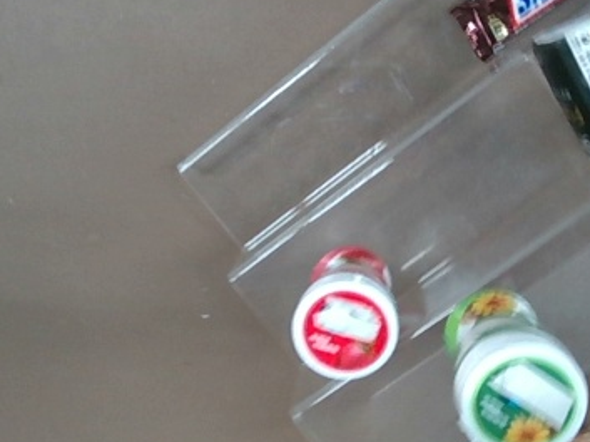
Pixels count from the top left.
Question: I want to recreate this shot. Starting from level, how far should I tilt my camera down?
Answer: 77 deg.

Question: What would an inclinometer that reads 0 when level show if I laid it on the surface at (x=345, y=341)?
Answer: 2 deg.

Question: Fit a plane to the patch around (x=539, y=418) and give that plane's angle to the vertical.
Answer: 88 deg.

